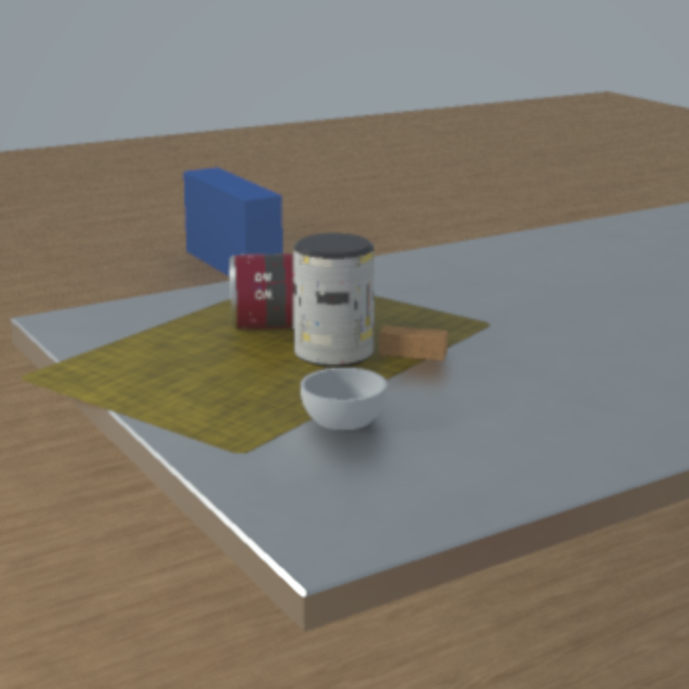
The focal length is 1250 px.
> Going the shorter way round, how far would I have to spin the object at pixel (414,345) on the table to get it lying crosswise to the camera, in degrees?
14°
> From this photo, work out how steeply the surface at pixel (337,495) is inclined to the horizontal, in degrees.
0°
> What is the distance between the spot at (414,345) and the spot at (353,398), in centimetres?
12.6 centimetres
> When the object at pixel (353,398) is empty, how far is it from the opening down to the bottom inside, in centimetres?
2.5 centimetres
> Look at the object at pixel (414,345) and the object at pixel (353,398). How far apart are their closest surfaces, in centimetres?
11.3 centimetres
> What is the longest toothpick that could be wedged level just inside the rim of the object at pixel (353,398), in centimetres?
6.6 centimetres
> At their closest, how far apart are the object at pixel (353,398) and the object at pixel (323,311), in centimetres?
7.5 centimetres
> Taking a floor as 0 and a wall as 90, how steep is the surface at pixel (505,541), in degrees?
89°
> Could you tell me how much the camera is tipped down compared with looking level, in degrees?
21°
